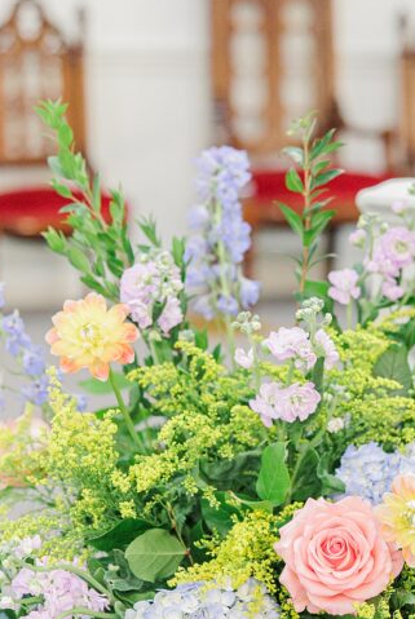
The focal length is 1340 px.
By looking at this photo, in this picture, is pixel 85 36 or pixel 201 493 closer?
pixel 201 493

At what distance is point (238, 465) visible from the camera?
120cm

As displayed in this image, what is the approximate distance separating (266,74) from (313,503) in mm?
4622

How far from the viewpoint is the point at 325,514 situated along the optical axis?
1.10m

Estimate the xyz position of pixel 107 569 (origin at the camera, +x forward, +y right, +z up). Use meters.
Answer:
(1.24, -0.09, -0.24)

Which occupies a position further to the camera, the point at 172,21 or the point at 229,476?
the point at 172,21

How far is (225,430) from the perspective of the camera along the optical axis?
1187mm

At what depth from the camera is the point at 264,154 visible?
5.55 metres

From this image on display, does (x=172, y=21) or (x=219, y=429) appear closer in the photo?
(x=219, y=429)

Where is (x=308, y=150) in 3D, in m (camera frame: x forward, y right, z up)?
(1.38, 0.10, 0.16)

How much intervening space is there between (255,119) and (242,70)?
211mm

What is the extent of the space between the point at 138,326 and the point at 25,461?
179 mm

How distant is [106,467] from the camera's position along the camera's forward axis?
1187mm

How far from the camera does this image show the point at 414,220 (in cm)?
144

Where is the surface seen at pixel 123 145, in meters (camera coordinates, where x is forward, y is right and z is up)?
(5.66, -0.35, 0.69)

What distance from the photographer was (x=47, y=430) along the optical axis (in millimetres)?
1297

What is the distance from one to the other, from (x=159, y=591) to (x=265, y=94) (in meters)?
4.64

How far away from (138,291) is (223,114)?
4.26 m

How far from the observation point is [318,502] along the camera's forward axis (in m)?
1.11

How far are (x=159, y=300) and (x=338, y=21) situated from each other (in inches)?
188

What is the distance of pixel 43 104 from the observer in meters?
1.34
